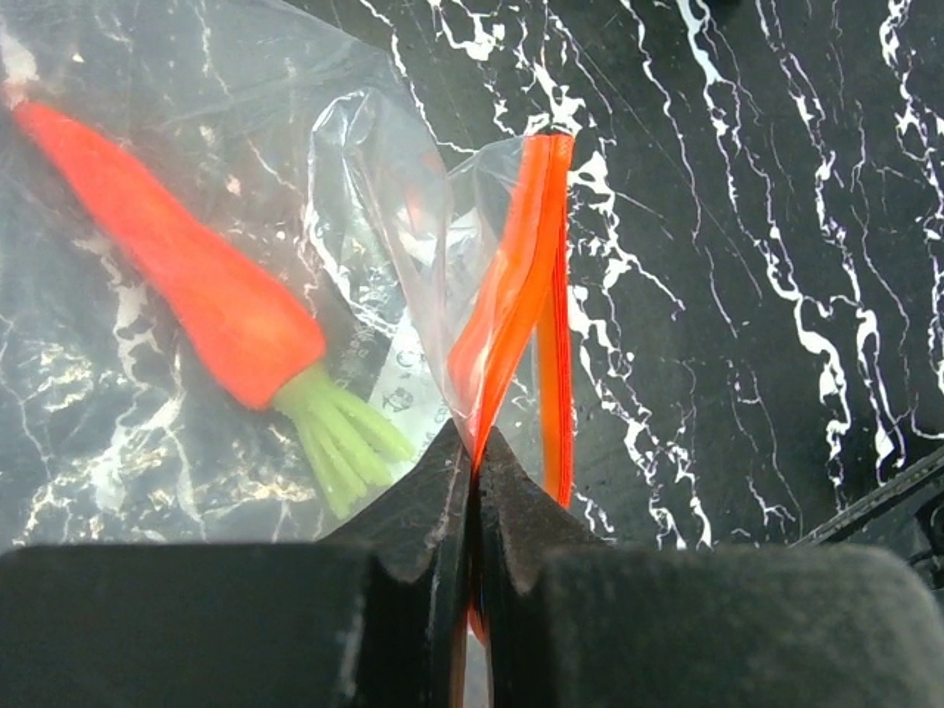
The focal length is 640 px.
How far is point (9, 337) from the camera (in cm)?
23.6
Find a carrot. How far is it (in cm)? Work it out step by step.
Position in the image: (252, 331)
Edge pixels: (176, 316), (243, 256)
Apparent span = √((243 − 176)² + (316 − 256)²) = 90 px
True span ≈ 3.6 cm
Depth = focal length × true span ÷ apparent span = 640 × 3.6 ÷ 90 = 25.6 cm
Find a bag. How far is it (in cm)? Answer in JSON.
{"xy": [188, 247], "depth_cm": 25.9}
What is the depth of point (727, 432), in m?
0.35
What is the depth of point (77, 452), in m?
0.24
